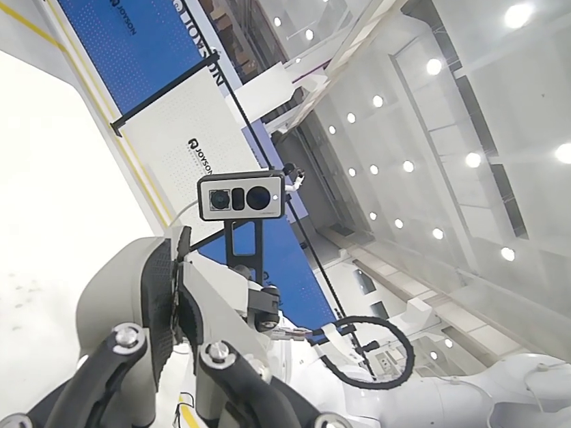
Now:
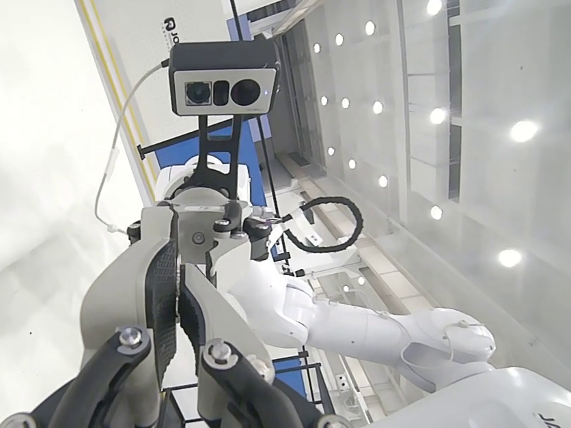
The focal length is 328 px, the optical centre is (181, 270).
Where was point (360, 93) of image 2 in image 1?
[387, 158]
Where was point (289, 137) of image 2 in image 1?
[326, 211]
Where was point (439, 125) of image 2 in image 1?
[478, 168]
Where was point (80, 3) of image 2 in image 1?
[118, 143]
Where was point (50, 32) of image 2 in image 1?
[94, 178]
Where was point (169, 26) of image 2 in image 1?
[193, 145]
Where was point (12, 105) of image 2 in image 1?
[68, 238]
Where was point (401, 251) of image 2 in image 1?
[483, 301]
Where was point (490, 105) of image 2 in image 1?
[524, 137]
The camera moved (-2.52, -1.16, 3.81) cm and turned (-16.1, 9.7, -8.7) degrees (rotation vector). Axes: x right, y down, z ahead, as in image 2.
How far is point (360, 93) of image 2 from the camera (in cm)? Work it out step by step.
Same point in image 1: (387, 158)
Lens distortion: too large to triangulate
Depth ≈ 545.2 cm
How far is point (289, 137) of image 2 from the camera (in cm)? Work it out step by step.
Same point in image 1: (326, 211)
Lens distortion: small
Corrected for the turn = (326, 211) rotated by (16.1, -9.7, 8.7) degrees = (287, 135)
Shift in x = 287 − 289 = -2 px, too small to triangulate
Depth ≈ 688.2 cm
